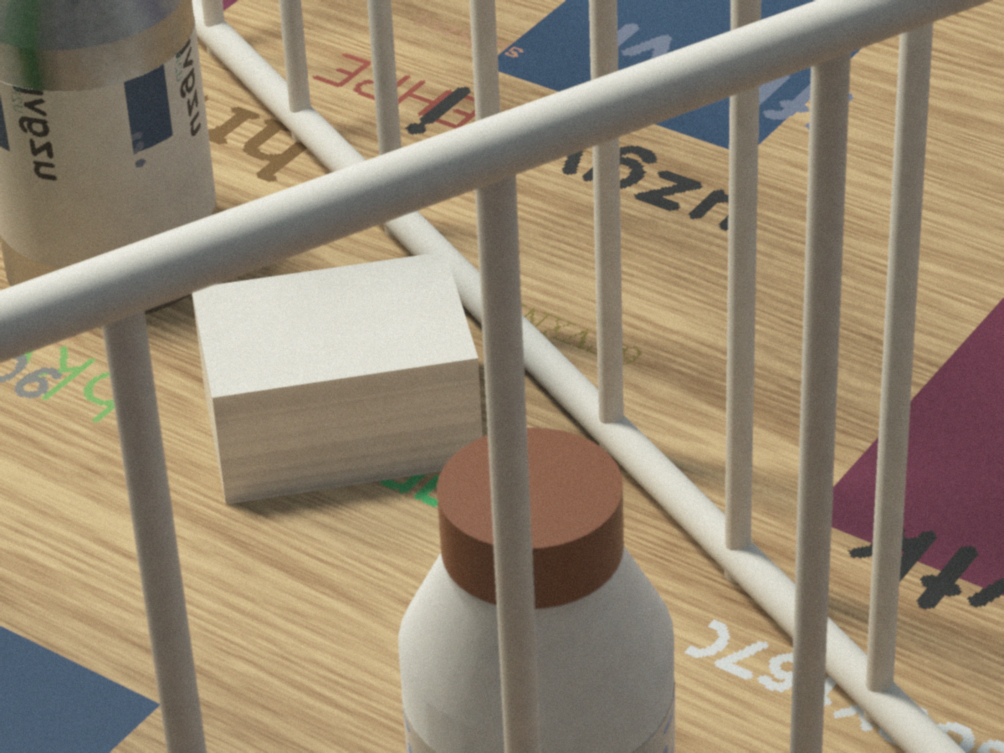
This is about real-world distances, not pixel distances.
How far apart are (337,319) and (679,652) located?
108 millimetres

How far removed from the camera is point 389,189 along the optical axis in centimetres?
37.4

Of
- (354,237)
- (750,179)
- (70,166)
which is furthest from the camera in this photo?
(354,237)

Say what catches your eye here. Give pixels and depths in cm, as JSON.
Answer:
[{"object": "bottle", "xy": [576, 615], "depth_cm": 47.6}]

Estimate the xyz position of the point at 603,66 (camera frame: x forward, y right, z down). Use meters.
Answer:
(0.587, 0.020, -0.061)

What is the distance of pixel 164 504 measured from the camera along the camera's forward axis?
38.4 centimetres

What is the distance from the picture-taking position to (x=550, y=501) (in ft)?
1.55

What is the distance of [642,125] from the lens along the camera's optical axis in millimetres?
391

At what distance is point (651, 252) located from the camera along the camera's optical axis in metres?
0.71

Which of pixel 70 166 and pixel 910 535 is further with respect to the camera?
pixel 70 166

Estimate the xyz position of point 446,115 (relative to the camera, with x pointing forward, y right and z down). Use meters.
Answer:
(0.759, -0.014, -0.067)

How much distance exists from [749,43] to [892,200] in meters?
0.12

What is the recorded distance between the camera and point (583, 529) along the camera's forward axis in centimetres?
46.8

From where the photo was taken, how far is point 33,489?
64.8cm

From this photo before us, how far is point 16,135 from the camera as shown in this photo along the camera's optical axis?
66.7cm

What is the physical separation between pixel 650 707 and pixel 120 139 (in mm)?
235

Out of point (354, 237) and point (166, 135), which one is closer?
point (166, 135)

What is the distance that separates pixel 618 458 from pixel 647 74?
257mm
